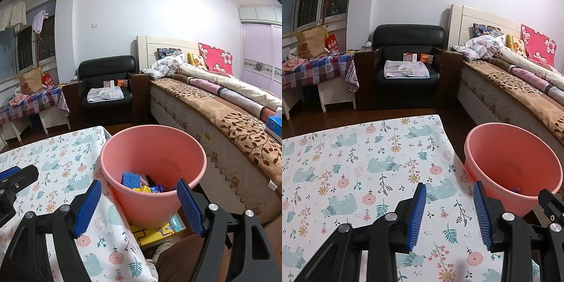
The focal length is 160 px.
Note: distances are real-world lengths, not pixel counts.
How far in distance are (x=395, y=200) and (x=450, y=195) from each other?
8.9cm

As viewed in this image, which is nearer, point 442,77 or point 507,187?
point 507,187

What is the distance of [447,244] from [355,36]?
2018mm

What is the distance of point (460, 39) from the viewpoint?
5.177ft

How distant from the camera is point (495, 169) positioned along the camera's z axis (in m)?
0.428

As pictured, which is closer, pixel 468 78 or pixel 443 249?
pixel 443 249

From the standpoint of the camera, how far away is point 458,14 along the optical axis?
1.408 meters

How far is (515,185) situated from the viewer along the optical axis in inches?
15.53

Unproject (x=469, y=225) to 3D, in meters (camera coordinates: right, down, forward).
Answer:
(0.064, 0.123, 0.203)

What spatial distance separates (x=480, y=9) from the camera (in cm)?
140.5

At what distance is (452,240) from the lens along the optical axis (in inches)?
7.39

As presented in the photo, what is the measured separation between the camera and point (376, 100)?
53.15 inches

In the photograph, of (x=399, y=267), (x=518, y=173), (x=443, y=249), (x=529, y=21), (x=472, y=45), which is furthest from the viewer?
(x=529, y=21)

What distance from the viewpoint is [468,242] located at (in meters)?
0.184

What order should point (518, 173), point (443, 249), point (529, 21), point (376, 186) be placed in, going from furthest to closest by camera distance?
1. point (529, 21)
2. point (518, 173)
3. point (376, 186)
4. point (443, 249)

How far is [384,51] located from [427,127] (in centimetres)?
145.8

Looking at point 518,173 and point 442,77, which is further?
point 442,77

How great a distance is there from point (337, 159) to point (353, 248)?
27.4 centimetres

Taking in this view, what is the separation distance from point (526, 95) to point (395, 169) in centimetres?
72.9

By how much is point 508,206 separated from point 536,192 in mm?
164

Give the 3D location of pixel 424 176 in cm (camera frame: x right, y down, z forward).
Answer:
(0.3, 6.1, 28.0)

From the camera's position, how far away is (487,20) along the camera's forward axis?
143.4 cm

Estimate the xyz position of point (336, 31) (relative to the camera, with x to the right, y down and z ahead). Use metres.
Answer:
(-1.133, -1.316, 1.435)
